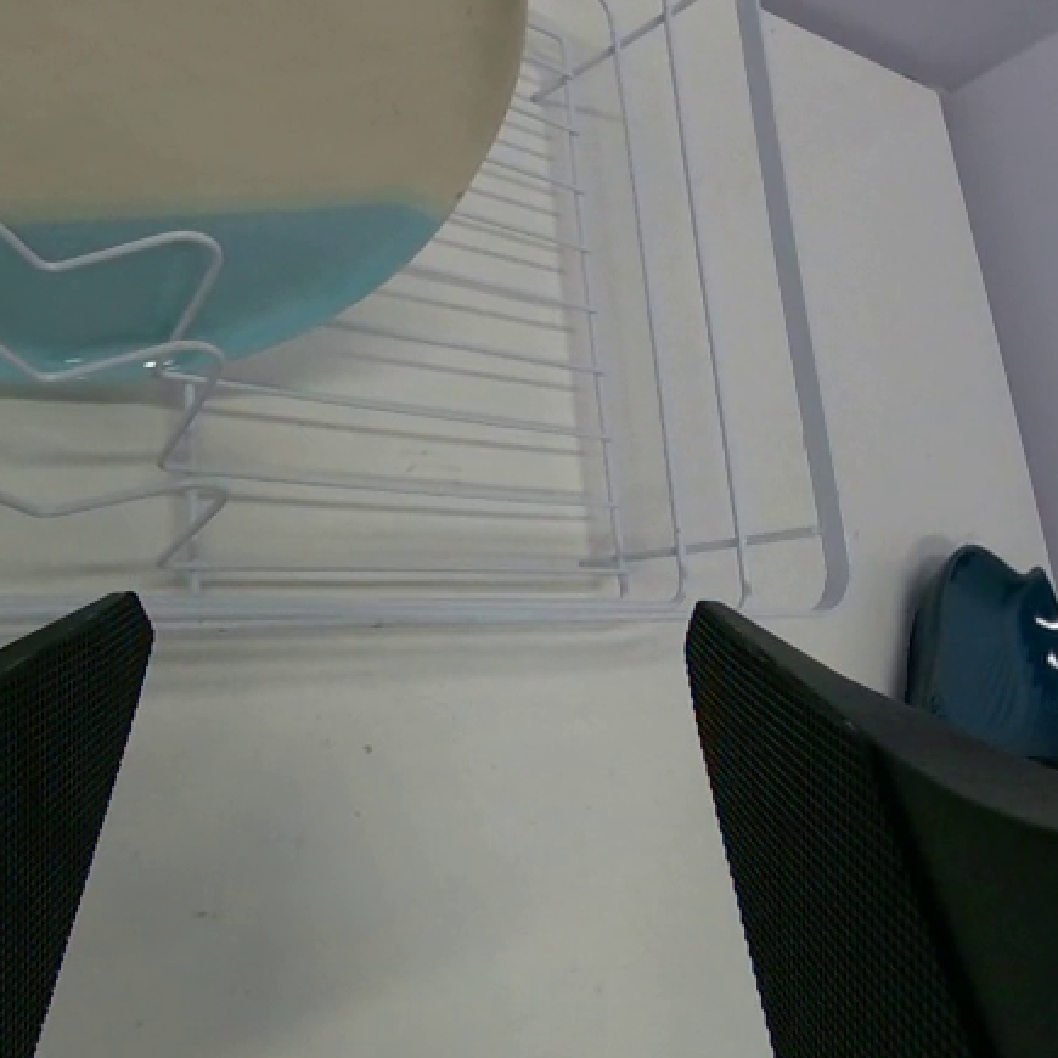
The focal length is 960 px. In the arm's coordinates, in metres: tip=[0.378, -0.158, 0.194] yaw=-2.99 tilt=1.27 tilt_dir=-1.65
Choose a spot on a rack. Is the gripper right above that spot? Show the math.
Rack: at (553, 429)
Spot straight below the gripper: (90, 706)
Error right in the image ≈ 0.181 m
Error up in the image ≈ 0.132 m
Image right, in the arm's axes = (cos(yaw), sin(yaw)) = (cos(-2.99), sin(-2.99)) = (-0.989, -0.151)
Image up, in the arm's axes = (-sin(yaw), cos(yaw)) = (0.151, -0.989)
Move = error right × image right + error up × image up = 0.181 × (-0.989, -0.151) + 0.132 × (0.151, -0.989) = (-0.159, -0.158) m
Target = tip + move = (0.378, -0.158) + (-0.159, -0.158) = (0.219, -0.316) m
Distance to move = √((-0.159)² + (-0.158)²) = 0.224 m
Lined up (within 0.02 m)? 0.224 ≥ 0.02, so no
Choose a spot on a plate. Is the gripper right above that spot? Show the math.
Plate: at (283, 83)
Spot straight below the gripper: (90, 706)
Error right in the image ≈ -0.008 m (measured in the arm's xy plane; from this camera angle, the point appears right of the landing spot)
Error up in the image ≈ 0.134 m
Image right, in the arm's axes = (cos(yaw), sin(yaw)) = (cos(-2.99), sin(-2.99)) = (-0.989, -0.151)
Image up, in the arm's axes = (-sin(yaw), cos(yaw)) = (0.151, -0.989)
Move = error right × image right + error up × image up = -0.008 × (-0.989, -0.151) + 0.134 × (0.151, -0.989) = (0.028, -0.131) m
Target = tip + move = (0.378, -0.158) + (0.028, -0.131) = (0.406, -0.289) m
Distance to move = √(0.028² + (-0.131)²) = 0.134 m
Lined up (within 0.02 m)? 0.134 ≥ 0.02, so no
